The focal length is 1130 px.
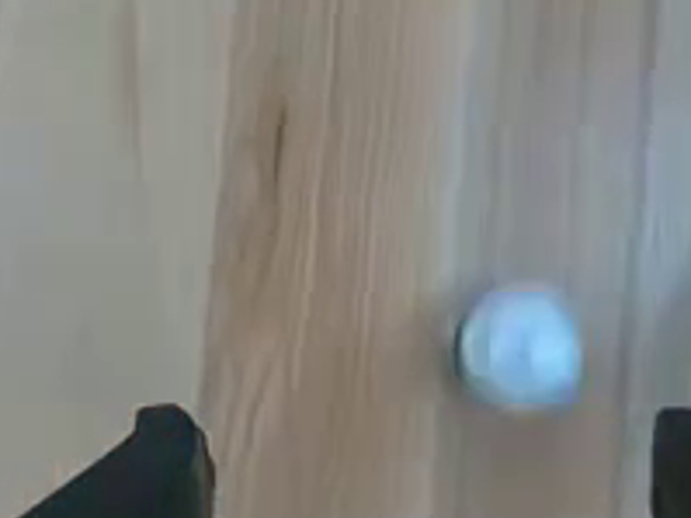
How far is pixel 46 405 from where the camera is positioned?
20.3cm

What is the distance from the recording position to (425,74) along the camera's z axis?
208 millimetres

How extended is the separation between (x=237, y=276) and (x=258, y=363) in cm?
1.6

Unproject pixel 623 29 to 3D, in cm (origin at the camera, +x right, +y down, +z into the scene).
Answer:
(5.1, -4.3, 21.0)

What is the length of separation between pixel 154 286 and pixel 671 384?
0.317 feet

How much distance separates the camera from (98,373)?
0.669 feet

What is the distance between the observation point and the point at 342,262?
20.6 centimetres

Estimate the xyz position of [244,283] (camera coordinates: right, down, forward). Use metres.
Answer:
(-0.019, 0.004, 0.206)

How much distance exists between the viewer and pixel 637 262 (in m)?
0.208

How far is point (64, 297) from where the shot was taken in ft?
0.670

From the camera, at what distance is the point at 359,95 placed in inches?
8.16

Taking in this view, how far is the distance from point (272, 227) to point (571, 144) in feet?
0.187

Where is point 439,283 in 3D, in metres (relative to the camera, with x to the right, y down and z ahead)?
(0.017, 0.004, 0.207)

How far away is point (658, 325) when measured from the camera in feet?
0.683

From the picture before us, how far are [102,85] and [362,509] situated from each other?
0.091 metres

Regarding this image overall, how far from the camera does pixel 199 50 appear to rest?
0.677 ft

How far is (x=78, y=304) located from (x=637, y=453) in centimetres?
10.6

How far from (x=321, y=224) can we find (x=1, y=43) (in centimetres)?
6.7
